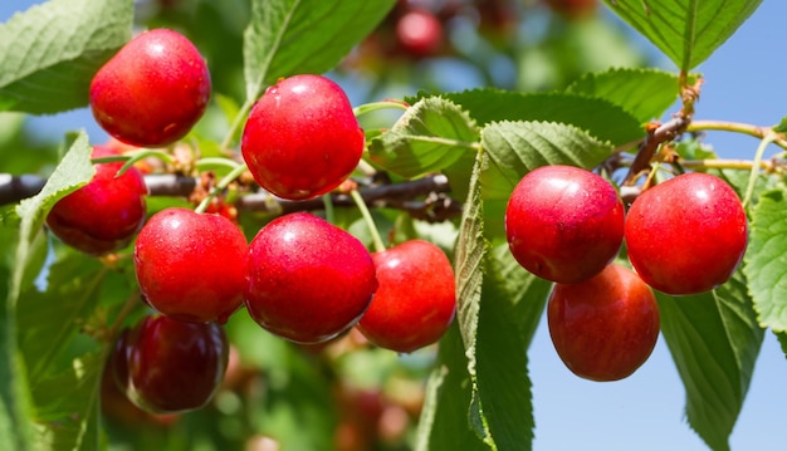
Input: Determine whether the ripe cherry at 308,278 is wider than 6 centimetres.
Output: Nope.
